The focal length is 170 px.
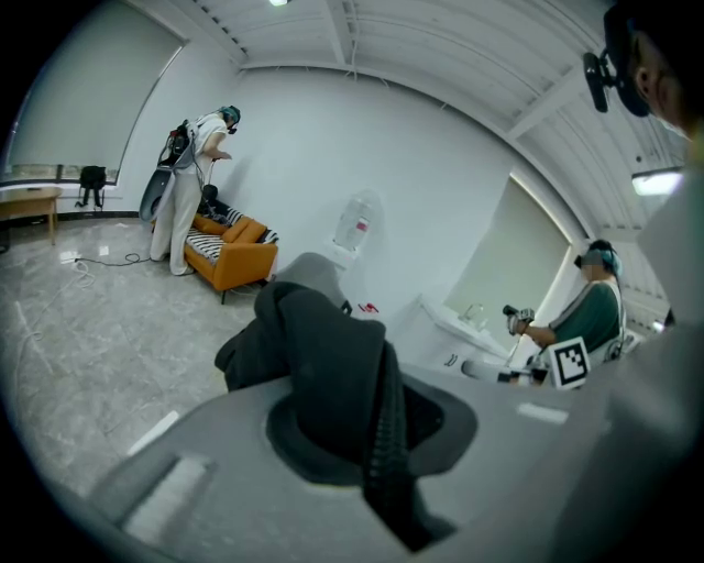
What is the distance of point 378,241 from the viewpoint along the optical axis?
5.030 ft

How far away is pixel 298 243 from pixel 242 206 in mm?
878

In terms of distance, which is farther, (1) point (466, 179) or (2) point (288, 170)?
(2) point (288, 170)

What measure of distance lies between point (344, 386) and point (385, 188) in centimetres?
166.0

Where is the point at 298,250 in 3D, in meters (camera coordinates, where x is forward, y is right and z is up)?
(1.644, -0.599, 0.307)

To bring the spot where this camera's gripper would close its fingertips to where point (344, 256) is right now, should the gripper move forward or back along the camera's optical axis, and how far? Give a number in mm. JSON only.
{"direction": "forward", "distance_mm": 1199}

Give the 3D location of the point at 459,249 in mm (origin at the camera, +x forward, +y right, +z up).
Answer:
(1456, 995, 300)

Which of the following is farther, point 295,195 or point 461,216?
point 295,195

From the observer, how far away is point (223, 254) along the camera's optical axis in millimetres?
1031

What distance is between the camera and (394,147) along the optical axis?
4.386 feet

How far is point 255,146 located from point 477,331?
3.226 m

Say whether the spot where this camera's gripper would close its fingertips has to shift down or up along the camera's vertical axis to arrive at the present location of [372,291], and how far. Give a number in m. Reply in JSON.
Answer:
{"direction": "down", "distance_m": 0.067}

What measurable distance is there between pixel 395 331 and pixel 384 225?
1076 millimetres

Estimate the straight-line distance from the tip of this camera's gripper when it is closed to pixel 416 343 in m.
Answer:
1.328

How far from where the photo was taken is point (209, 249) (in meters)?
1.130

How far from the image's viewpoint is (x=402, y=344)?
58.60 inches

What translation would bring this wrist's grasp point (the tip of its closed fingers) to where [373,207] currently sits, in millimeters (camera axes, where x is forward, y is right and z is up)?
(1198, 129, 656)

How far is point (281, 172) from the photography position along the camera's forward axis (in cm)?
150.1

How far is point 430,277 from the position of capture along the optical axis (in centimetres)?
154.1

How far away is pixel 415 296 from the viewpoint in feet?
5.224

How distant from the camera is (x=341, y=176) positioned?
4.769 ft

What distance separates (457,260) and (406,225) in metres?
0.604

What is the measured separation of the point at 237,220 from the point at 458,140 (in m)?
2.517

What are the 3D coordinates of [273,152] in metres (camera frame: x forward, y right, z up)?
(1.461, -0.926, 1.419)

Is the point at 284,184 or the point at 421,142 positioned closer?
the point at 421,142
